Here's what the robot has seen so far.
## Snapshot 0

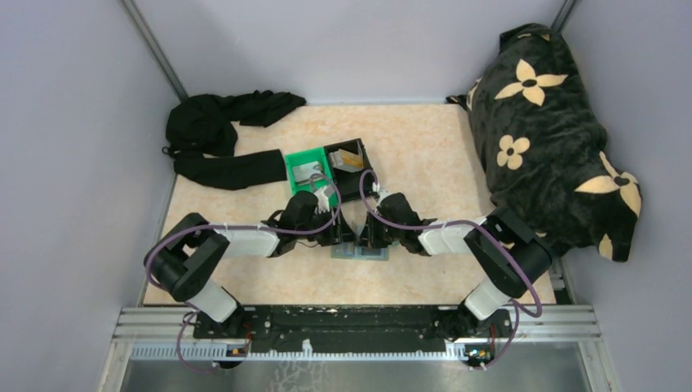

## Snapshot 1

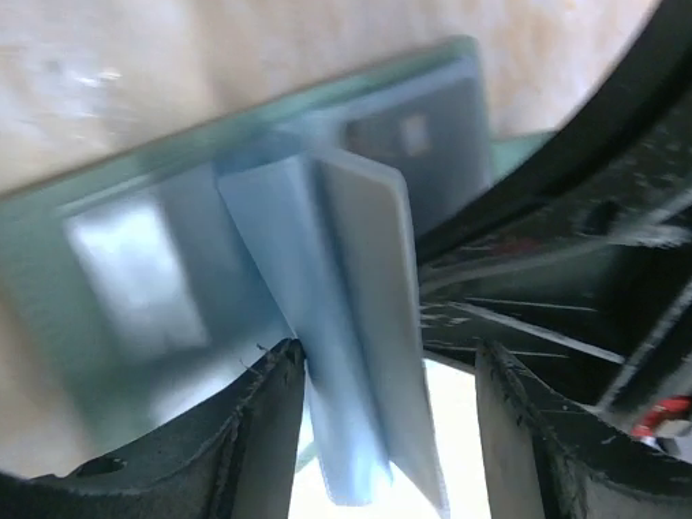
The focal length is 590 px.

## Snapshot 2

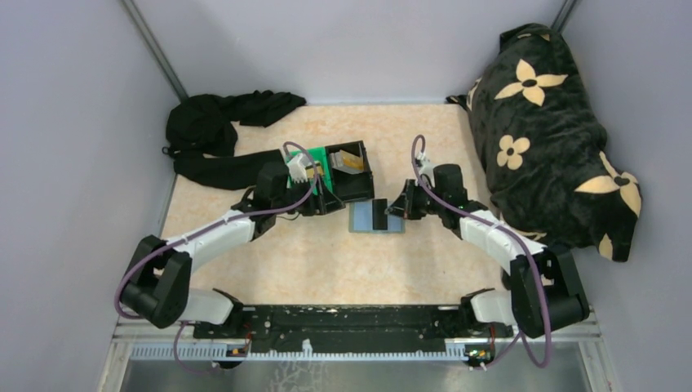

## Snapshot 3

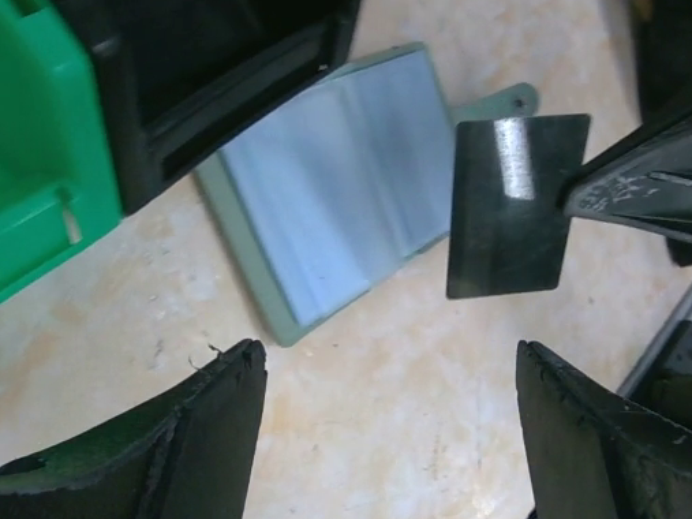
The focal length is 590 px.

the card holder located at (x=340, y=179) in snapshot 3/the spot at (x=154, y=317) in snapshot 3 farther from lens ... The card holder located at (x=340, y=179) in snapshot 3.
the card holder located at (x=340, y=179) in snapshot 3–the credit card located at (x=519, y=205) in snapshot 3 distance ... 8.7 cm.
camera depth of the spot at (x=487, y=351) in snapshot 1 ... 13.4 cm.
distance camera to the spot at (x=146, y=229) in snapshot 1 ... 13.5 cm.
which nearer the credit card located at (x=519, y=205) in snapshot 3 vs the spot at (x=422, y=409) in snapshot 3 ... The credit card located at (x=519, y=205) in snapshot 3.
